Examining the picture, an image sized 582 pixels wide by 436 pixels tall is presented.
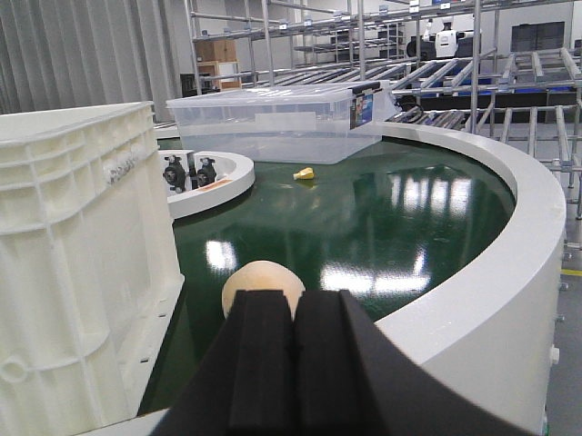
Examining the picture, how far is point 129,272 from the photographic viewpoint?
424mm

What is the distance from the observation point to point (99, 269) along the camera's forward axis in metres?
0.358

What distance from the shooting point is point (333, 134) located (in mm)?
1206

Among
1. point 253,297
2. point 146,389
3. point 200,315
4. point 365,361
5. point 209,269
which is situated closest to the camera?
point 365,361

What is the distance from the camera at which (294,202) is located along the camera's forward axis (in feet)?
2.799

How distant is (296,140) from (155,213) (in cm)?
81.4

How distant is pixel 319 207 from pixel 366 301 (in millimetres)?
357

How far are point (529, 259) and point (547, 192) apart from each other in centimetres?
25.4

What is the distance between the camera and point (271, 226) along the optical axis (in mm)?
734

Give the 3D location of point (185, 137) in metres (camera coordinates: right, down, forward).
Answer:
(-0.345, -0.215, 1.485)

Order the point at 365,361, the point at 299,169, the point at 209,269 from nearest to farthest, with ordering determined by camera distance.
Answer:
the point at 365,361 < the point at 209,269 < the point at 299,169

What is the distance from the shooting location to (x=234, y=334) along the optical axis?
96mm

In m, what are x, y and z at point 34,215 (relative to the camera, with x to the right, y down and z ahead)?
(-0.148, 0.008, 0.261)

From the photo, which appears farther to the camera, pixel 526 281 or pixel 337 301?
pixel 526 281

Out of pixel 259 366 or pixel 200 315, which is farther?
pixel 200 315

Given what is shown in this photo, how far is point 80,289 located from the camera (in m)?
0.285

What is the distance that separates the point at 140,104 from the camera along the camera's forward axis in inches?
17.78

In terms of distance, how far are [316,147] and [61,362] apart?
3.334ft

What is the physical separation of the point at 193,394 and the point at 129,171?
14.50 inches

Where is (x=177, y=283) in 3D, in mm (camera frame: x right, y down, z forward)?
(-134, 97, 536)

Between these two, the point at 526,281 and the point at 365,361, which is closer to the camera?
the point at 365,361

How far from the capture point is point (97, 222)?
34.3cm

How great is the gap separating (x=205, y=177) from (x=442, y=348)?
3.513 ft
